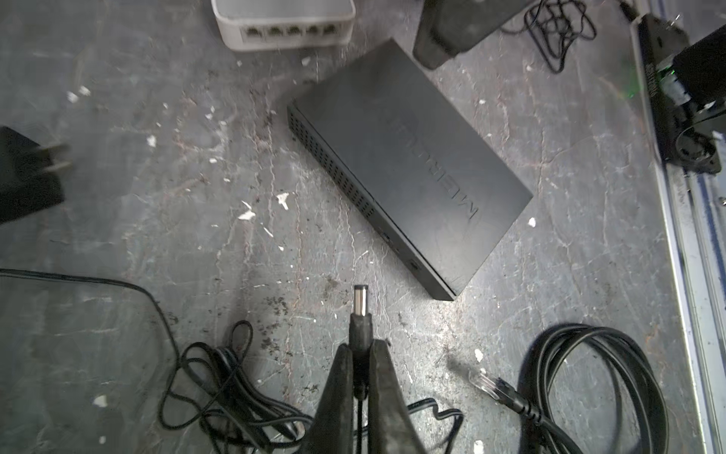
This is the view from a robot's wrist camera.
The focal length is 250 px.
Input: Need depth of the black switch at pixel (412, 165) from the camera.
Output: 17.5 cm
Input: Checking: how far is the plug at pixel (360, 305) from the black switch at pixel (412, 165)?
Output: 11.0 cm
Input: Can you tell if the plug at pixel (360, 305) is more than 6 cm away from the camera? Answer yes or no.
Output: Yes
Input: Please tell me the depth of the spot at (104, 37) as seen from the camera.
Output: 17.6 cm
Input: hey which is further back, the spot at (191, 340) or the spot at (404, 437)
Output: The spot at (191, 340)
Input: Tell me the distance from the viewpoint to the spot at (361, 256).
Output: 17.7 cm
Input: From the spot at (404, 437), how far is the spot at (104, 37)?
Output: 27.5 cm
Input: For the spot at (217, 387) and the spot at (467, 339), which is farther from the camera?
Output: The spot at (467, 339)
